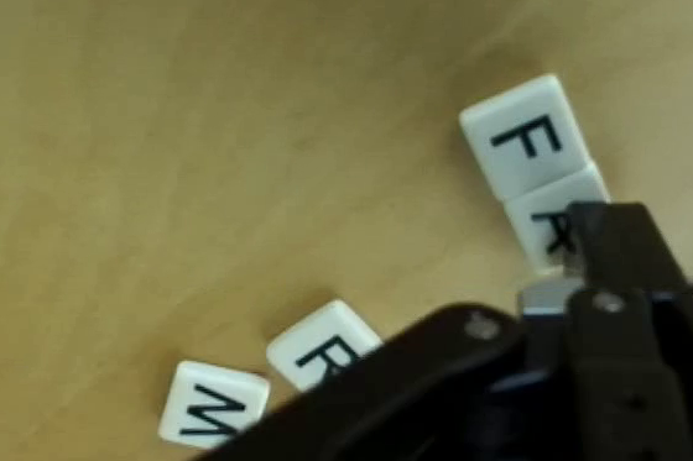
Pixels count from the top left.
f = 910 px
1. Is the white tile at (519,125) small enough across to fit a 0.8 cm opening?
No.
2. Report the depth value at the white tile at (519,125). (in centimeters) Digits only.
15.9
